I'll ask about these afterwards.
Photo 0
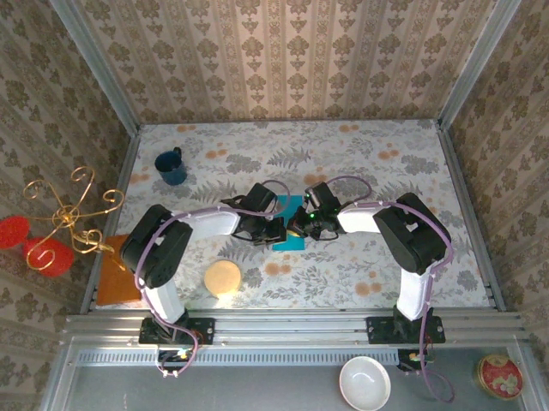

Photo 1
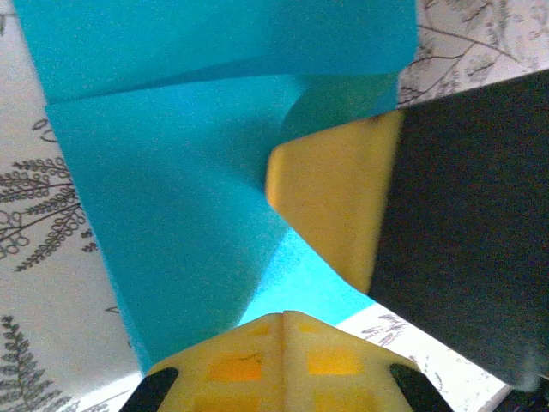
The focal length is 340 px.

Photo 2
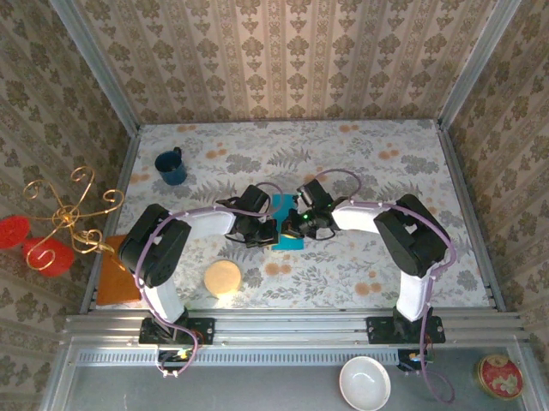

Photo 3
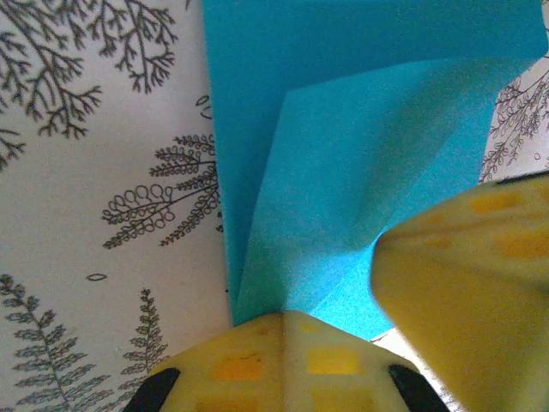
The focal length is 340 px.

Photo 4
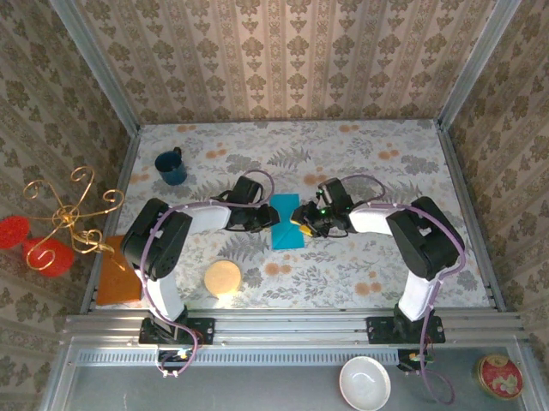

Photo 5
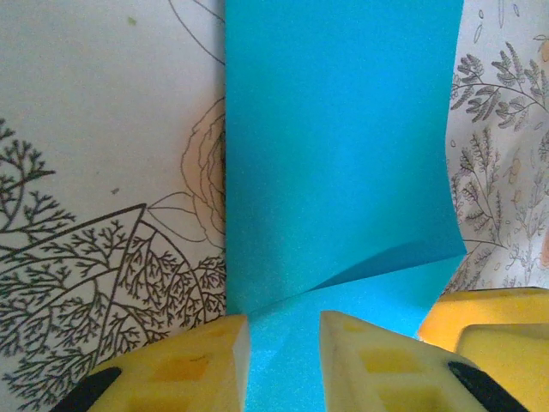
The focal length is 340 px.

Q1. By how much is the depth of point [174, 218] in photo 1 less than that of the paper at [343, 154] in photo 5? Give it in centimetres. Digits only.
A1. 2.0

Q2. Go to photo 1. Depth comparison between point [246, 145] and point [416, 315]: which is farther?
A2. point [246, 145]

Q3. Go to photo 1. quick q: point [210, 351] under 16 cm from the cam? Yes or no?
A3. yes

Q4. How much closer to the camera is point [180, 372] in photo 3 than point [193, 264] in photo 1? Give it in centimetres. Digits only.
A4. 2.7

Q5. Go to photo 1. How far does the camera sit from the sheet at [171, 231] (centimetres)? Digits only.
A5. 8.3

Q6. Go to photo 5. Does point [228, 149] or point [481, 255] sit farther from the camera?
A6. point [481, 255]

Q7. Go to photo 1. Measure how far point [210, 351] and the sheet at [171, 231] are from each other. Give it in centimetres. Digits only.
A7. 3.0

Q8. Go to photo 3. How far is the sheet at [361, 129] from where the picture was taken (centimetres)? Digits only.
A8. 8.1

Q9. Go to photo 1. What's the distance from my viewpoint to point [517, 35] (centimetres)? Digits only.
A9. 13.9

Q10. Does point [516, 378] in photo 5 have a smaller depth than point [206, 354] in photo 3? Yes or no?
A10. no

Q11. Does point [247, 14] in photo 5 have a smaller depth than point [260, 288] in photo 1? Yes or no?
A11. yes

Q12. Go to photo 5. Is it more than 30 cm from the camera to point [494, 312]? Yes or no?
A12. no

